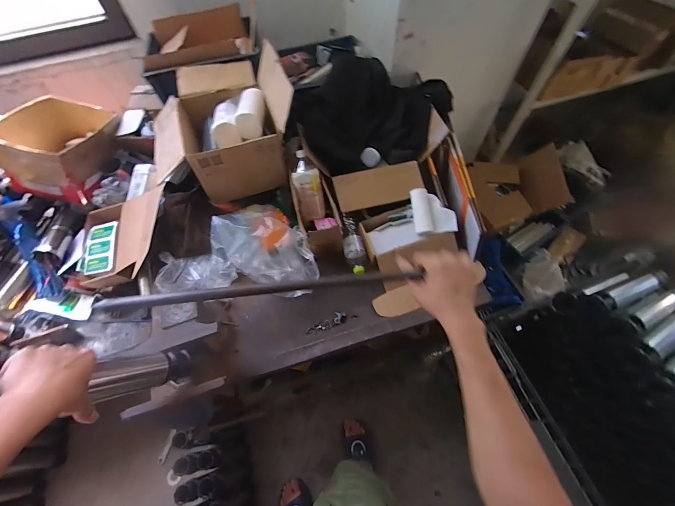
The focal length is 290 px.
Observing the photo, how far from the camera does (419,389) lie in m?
1.401

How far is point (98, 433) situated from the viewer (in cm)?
135.1

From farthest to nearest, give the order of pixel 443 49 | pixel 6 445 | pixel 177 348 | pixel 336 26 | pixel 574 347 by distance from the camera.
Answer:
1. pixel 336 26
2. pixel 443 49
3. pixel 574 347
4. pixel 177 348
5. pixel 6 445

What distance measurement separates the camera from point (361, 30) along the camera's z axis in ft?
4.419

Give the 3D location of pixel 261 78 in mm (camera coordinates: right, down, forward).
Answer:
(-244, -559, 939)

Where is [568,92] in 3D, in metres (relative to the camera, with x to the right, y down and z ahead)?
(1.222, -0.850, 1.549)

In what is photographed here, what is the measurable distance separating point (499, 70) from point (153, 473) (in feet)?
8.205

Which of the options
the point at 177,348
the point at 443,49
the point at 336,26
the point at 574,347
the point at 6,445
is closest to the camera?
the point at 6,445

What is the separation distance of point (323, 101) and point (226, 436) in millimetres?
1421

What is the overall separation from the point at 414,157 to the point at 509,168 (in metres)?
0.924

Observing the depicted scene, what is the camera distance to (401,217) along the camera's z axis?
0.947 metres

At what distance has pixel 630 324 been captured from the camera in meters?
0.779

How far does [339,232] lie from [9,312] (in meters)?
1.115

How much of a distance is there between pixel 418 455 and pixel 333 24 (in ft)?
6.752

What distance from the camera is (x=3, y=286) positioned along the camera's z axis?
0.973 metres

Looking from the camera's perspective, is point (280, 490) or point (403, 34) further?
point (280, 490)

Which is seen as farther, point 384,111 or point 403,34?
point 403,34

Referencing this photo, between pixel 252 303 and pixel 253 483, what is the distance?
0.916 m

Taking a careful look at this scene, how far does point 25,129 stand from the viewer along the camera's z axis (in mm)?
1036

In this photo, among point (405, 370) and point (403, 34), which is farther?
point (405, 370)

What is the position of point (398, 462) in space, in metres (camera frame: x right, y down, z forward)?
(0.271, 0.928, 1.295)

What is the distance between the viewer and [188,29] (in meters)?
1.065

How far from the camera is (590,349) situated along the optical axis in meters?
0.837
